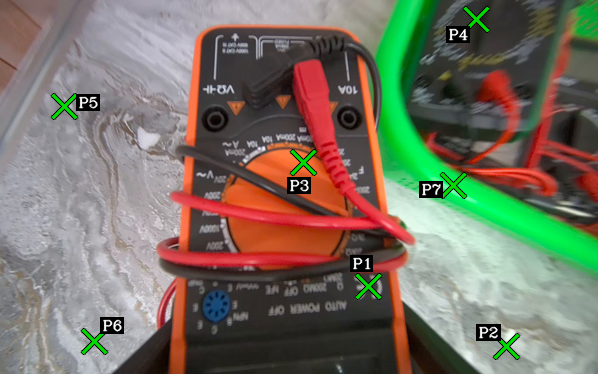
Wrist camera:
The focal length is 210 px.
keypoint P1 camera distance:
70 millimeters.
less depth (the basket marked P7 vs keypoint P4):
The basket marked P7.
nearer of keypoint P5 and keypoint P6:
Keypoint P6.
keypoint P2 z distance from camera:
195 millimeters.
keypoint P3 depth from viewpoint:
76 millimeters.
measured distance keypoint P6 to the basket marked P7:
275 millimeters.
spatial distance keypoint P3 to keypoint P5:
253 millimeters.
